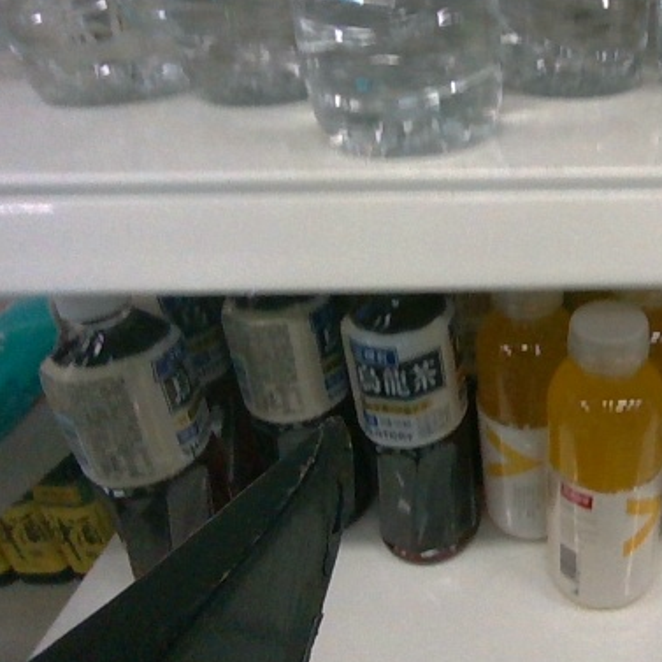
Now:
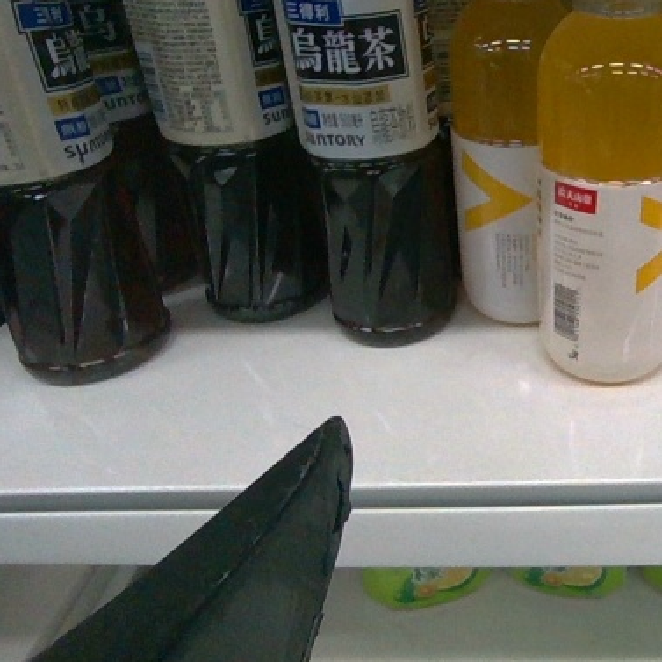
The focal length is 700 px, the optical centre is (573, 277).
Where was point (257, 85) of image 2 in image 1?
[323, 374]
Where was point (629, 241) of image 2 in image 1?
[617, 524]
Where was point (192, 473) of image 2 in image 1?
out of view
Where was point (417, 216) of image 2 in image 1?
[450, 476]
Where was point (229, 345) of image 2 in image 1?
hidden
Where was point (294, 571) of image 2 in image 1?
on the gripper
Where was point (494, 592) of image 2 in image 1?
out of view
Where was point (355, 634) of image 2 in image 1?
out of view
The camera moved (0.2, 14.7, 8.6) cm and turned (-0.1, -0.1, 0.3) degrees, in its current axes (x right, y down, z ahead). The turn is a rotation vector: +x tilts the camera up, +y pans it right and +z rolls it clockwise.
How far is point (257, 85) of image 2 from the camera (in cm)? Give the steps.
Same point in image 1: (323, 374)
Lens distortion: small
With the camera's turn undone = (323, 374) rotated by (0.1, 0.1, -0.3) degrees = (325, 374)
Shift in y = 374 - 85 = 289 px
Pixels from centre = 374 - 277 = 97 px
Depth = (focal length × move down - pixels from centre × move ahead) / shift = (700 × 14.7 - 97 × 8.6) / 289 = (10290 - 834.2) / 289 = 9455.8 / 289 = 32.7 cm
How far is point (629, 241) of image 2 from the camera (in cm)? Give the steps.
Same point in image 1: (617, 524)
Lens distortion: small
With the camera's turn undone = (617, 524) rotated by (0.1, 0.1, -0.3) degrees = (619, 522)
Shift in y = 522 - 241 = 281 px
Pixels from centre = 522 - 277 = 245 px
Depth = (focal length × move down - pixels from centre × move ahead) / shift = (700 × 14.7 - 245 × 8.6) / 281 = (10290 - 2107) / 281 = 8183 / 281 = 29.1 cm
